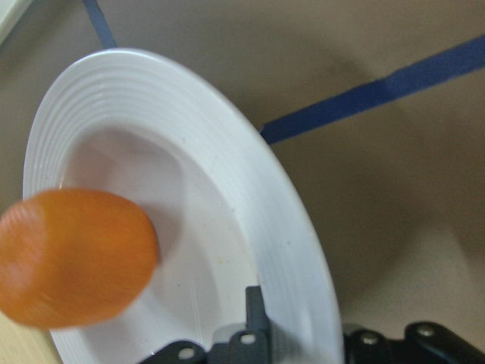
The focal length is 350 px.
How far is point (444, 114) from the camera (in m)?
0.126
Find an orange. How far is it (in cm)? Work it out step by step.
Position in the image: (79, 248)
Edge pixels: (79, 189), (79, 324)
Size in pixels = 324 - 189 = 135 px
Actual size ≈ 6.2 cm
Distance from the camera = focal length × actual size / size in pixels = 350 × 6.2 / 135 = 16.1 cm
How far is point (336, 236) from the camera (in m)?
0.160
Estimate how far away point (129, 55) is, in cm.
12.5
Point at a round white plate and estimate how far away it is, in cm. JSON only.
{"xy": [129, 124], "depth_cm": 13.9}
